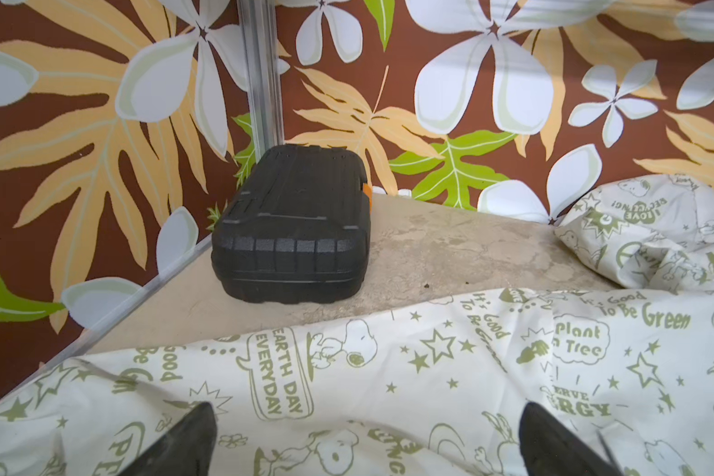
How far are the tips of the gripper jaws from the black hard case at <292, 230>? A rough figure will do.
around 8 in

